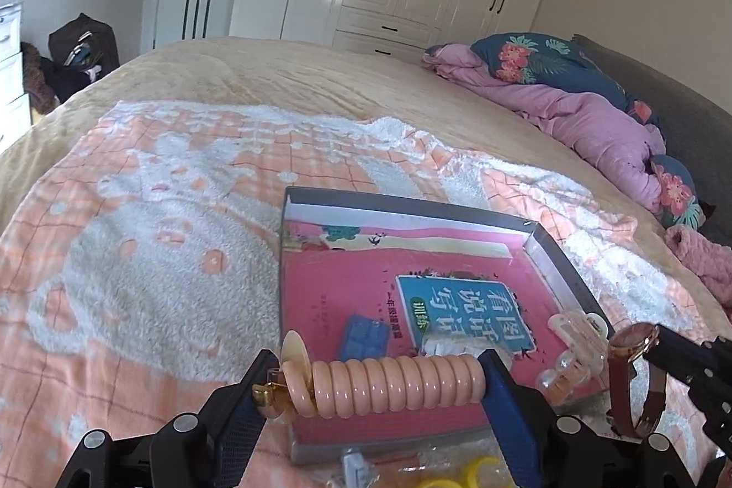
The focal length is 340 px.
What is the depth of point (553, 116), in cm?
110.6
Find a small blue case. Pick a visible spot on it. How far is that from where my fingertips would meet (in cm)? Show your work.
Where the fingertips would meet: pixel (374, 361), depth ~ 13.1 cm
Small blue case: pixel (365, 338), depth ~ 21.5 cm
Forward = object depth - fingertip depth = 21.5 - 13.1 = 8.4 cm
Right of the fingertips ~ -0.6 cm
Down from the fingertips ~ 0.7 cm
Distance = sqrt(forward**2 + right**2 + down**2) = sqrt(8.4**2 + (-0.6)**2 + 0.7**2) = 8.5 cm
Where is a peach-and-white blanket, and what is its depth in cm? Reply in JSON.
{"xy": [128, 252], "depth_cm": 23.7}
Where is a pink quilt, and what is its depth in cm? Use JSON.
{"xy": [586, 125], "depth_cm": 96.8}
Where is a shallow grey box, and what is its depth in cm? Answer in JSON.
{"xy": [415, 208], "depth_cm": 34.3}
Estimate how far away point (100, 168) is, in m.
0.30
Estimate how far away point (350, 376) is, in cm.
10.8
